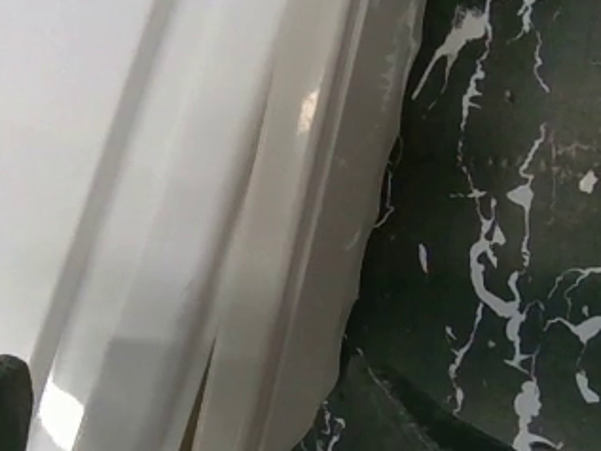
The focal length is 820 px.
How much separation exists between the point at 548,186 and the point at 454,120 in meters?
0.039

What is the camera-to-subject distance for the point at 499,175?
28.7 centimetres

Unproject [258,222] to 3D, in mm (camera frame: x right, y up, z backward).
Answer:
(-9, 0, -161)

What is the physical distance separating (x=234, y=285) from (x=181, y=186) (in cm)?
2.2

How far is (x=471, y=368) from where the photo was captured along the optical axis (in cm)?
29.3

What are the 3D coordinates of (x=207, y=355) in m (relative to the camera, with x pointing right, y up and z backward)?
(-0.019, -0.026, -0.162)

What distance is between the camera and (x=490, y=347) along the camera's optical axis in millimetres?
290

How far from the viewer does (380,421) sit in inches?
4.50

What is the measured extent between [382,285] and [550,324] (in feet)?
0.195

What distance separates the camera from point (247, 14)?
0.541 feet

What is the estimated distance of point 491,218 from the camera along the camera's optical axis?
28.9 centimetres

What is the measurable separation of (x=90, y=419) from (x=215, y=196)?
0.050 meters

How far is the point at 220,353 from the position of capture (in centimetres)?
16.4

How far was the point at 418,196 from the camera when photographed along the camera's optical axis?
29.8 cm

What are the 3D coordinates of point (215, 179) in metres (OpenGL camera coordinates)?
(-0.017, 0.009, -0.160)

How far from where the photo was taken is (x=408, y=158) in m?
0.298
